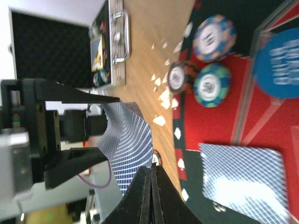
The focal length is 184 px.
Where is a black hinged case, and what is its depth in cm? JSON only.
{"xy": [112, 41], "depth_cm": 40.0}
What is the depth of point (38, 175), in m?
0.168
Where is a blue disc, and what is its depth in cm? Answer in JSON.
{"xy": [280, 63], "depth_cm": 13.2}
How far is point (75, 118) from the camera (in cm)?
45.4
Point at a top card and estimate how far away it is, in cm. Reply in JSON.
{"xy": [128, 140], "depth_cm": 15.2}
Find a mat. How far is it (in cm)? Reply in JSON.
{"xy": [205, 124], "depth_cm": 20.7}
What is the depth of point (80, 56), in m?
0.564
